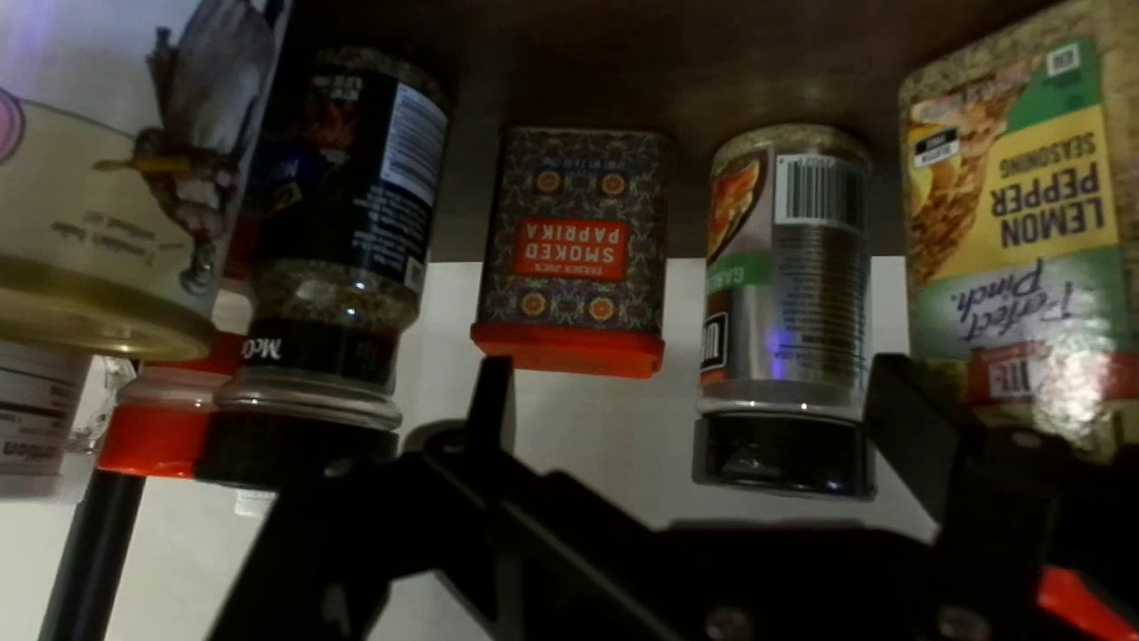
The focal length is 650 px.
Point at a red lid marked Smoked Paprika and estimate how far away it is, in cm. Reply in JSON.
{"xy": [573, 241], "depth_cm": 22.0}
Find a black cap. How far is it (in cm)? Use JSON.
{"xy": [783, 456], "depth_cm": 19.6}
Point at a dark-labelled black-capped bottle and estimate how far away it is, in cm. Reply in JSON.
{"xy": [343, 197], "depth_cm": 18.7}
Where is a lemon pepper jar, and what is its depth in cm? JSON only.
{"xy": [1015, 197], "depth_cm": 15.6}
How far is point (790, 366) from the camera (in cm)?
20.0
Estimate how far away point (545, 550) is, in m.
0.085
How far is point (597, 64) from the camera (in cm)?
19.8
